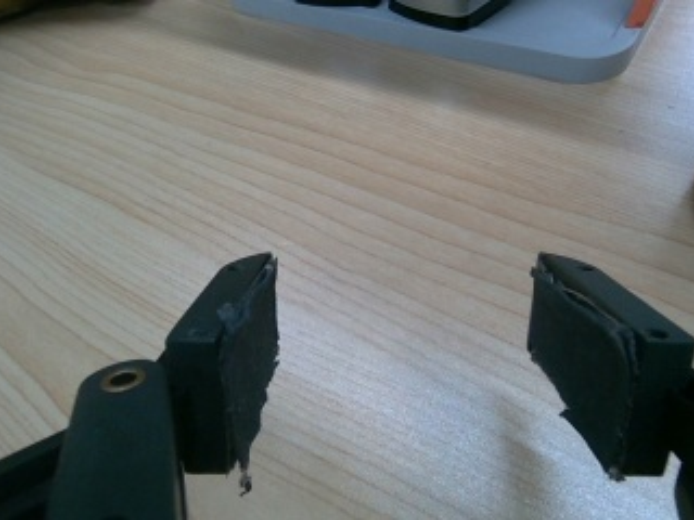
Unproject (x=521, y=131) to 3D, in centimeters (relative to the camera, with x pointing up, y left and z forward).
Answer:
(5.3, -7.2, 19.0)

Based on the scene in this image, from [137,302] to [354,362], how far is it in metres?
0.083

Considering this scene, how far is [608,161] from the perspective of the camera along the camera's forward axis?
174 millimetres

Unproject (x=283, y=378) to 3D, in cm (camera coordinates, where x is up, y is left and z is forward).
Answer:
(-3.6, 1.9, 14.4)

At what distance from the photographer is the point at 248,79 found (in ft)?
0.804

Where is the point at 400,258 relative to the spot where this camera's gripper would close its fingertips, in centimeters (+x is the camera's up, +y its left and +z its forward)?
(0.7, -0.6, 5.1)

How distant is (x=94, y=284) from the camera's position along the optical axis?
178 mm

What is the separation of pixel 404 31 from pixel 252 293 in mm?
202

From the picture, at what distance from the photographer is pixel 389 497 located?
120mm

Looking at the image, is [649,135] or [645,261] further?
[649,135]

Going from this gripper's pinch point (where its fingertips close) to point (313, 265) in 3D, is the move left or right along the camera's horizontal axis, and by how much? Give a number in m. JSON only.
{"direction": "left", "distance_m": 0.024}

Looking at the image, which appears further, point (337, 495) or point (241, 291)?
point (337, 495)

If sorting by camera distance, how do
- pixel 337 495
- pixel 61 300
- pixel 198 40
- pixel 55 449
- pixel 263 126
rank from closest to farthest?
pixel 55 449, pixel 337 495, pixel 61 300, pixel 263 126, pixel 198 40

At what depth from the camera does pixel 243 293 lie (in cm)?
7.9

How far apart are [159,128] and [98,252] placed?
0.247ft

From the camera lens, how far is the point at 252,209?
0.189 meters

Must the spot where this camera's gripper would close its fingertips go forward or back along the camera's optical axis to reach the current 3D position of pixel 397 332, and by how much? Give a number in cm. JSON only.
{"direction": "forward", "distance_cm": 3.4}

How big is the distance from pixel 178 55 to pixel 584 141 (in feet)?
0.727

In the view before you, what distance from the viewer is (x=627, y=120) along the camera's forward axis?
184mm

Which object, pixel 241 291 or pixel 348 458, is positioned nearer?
pixel 241 291

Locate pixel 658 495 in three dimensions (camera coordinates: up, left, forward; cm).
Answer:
(-5.6, -7.4, 10.8)

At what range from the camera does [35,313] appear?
0.174 m

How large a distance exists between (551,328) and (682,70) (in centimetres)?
18.1

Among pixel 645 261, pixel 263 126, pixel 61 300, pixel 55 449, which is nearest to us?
pixel 55 449

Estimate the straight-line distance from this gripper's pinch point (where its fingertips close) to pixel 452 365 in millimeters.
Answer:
40

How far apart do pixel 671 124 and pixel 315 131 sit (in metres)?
0.145

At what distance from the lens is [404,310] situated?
0.151m
